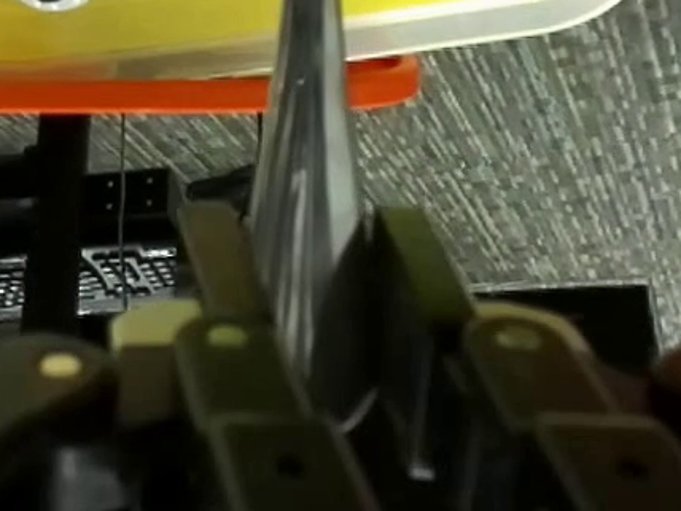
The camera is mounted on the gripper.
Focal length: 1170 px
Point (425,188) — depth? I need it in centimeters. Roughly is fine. The depth is 292 centimeters.
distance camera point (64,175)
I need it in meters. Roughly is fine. Estimated at 1.30 meters.
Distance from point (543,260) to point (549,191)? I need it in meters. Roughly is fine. Around 0.45 meters.
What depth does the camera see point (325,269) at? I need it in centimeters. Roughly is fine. It's 16 centimeters away.
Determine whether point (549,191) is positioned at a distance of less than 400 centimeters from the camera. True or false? True.
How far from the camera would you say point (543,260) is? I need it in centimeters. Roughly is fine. Close to 336 centimeters.
